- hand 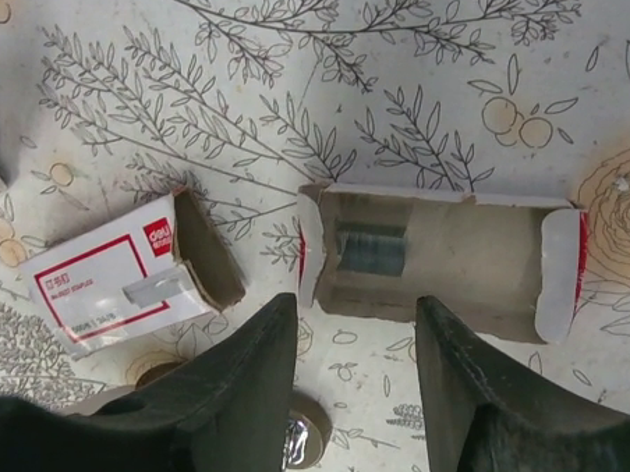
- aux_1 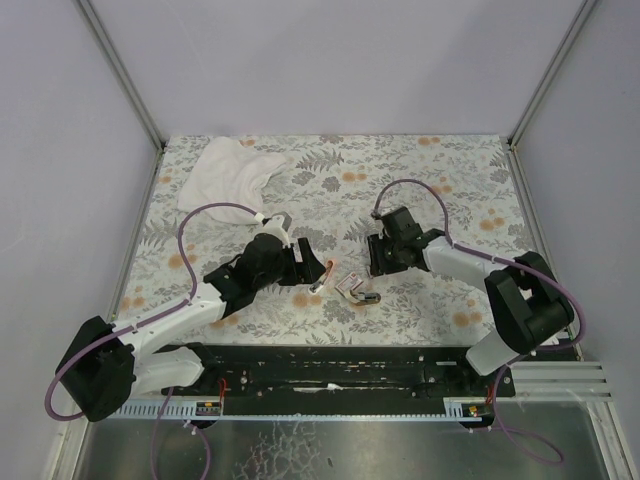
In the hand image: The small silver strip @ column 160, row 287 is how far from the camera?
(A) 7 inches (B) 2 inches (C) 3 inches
(A) 7 inches
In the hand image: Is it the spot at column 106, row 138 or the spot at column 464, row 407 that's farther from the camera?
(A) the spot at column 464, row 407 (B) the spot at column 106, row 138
(B) the spot at column 106, row 138
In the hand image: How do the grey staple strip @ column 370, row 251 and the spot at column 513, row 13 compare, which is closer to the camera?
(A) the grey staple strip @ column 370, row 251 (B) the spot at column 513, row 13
(B) the spot at column 513, row 13
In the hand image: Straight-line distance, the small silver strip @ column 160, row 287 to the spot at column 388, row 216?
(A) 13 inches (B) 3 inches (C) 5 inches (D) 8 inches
(B) 3 inches
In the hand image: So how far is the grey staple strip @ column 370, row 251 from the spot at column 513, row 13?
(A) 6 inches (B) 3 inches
(B) 3 inches
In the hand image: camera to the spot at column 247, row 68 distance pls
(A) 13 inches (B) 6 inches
(B) 6 inches
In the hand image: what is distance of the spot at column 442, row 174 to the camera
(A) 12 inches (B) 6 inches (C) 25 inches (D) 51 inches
(B) 6 inches
